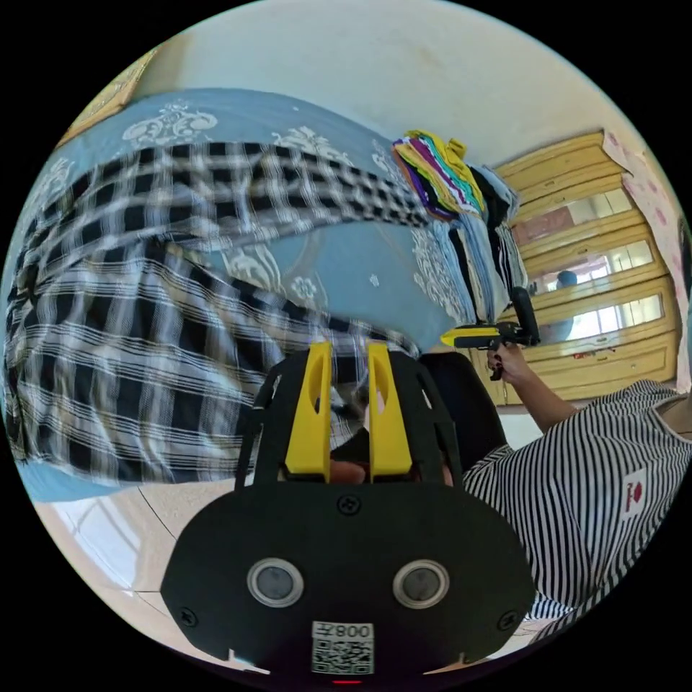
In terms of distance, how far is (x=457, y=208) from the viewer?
58.7 cm

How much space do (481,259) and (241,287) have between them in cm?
65.9

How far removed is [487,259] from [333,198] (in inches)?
20.73

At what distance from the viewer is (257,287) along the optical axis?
235mm

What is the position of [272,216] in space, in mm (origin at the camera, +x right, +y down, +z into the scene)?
(-117, -210, 261)

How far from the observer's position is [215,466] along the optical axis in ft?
0.57

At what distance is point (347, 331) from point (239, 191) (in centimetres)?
29.2

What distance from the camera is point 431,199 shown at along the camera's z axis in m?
0.57

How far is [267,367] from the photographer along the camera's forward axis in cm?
22.5

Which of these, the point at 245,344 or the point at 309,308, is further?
the point at 309,308

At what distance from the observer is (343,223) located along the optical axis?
0.35 m

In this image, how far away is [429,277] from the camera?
1.678 feet

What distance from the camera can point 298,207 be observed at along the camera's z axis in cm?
29.4

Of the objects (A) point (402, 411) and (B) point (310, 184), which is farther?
(B) point (310, 184)

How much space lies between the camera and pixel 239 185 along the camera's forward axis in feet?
0.77

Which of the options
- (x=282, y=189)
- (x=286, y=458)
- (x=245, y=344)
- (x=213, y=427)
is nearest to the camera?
(x=286, y=458)

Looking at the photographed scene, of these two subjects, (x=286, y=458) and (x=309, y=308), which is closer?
(x=286, y=458)

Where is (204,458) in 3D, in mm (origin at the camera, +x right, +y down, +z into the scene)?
(-155, 114, 168)

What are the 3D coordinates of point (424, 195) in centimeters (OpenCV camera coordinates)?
(27.9, -57.2, 57.9)

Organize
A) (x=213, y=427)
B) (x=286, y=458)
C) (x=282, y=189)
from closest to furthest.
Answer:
(x=286, y=458), (x=213, y=427), (x=282, y=189)

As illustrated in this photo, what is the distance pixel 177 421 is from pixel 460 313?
71.3 cm

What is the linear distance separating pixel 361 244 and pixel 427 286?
8.81 inches

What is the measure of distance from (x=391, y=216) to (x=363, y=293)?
11.01 inches
